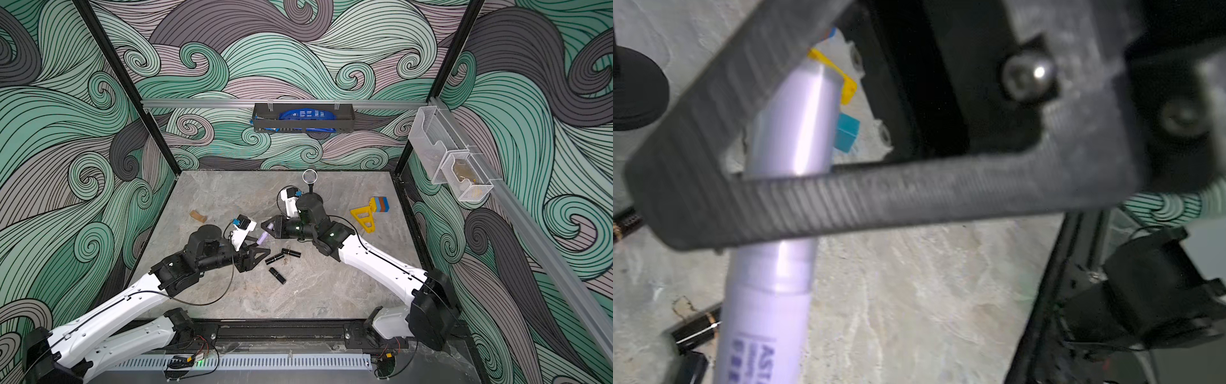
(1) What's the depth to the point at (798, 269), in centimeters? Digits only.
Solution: 6.7
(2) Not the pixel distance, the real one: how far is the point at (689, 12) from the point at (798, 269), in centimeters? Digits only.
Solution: 56.7
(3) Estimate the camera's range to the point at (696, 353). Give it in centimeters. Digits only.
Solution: 24.7
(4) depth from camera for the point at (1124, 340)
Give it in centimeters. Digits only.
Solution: 43.7
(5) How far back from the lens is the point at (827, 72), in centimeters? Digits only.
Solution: 6.8
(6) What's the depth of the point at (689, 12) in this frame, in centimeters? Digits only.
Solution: 48.2
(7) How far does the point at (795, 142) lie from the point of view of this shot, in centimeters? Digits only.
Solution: 6.5
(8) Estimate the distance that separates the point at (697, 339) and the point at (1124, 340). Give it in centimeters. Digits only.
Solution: 40.4
